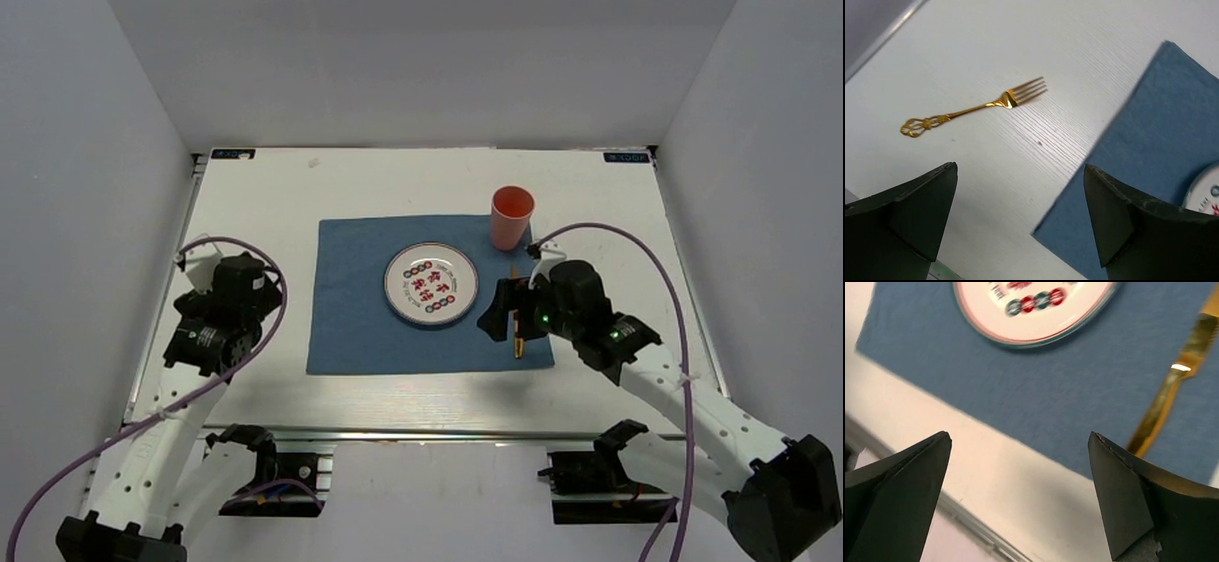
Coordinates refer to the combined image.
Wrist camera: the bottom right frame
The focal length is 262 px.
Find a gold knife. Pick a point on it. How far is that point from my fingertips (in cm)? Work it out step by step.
Where the fingertips would meet: at (1019, 437), depth: about 14.9 cm
Gold knife: at (1189, 358), depth: about 21.9 cm
Ahead = object depth - fingertip depth = 21.9 - 14.9 = 7.0 cm
Right of the fingertips: about 14.2 cm
Down from the fingertips: about -5.9 cm
Distance = sqrt(ahead^2 + right^2 + down^2) = sqrt(7.0^2 + 14.2^2 + (-5.9)^2) = 16.9 cm
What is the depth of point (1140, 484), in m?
0.081
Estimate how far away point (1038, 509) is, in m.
0.279
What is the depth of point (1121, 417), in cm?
24.3
